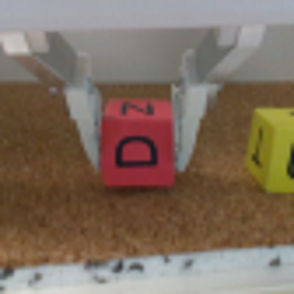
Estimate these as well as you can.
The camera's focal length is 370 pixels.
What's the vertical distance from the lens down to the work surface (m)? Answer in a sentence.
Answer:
The camera is at 0.091 m.
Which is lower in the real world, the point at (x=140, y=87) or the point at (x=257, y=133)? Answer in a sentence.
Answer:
The point at (x=140, y=87) is lower.
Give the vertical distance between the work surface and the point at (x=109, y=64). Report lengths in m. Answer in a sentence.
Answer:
Its height is 0.019 m.
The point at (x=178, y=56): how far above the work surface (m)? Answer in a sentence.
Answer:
Its height is 0.028 m.
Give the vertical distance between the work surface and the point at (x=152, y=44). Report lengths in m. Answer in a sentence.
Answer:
It's 0.042 m up.
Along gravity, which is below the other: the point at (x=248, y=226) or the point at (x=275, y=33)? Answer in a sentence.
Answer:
The point at (x=248, y=226) is lower.
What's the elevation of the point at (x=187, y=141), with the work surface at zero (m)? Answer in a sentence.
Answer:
It's 0.029 m up.
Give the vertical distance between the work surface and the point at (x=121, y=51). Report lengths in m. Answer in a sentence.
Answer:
It's 0.034 m up.
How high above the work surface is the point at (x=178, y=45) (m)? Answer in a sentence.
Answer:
Its height is 0.041 m.
